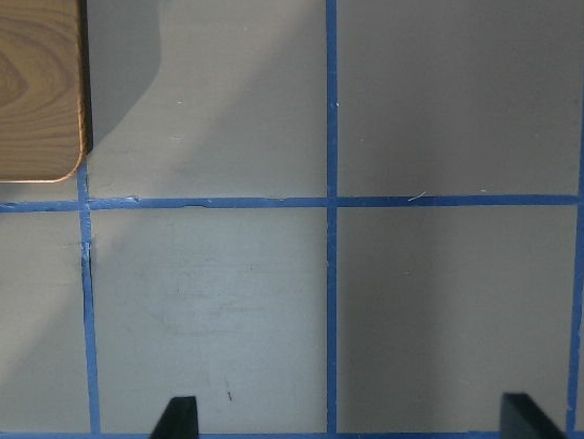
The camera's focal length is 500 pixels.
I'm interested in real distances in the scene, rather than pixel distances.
The distance of point [330, 276] from point [557, 225] is about 224 mm.
Along the camera's viewing axis, point [87, 275] is 495 mm out.
The range from the camera to point [579, 22] is 451 mm.
Seen from the camera, point [219, 310] lies at a depth of 492 mm.
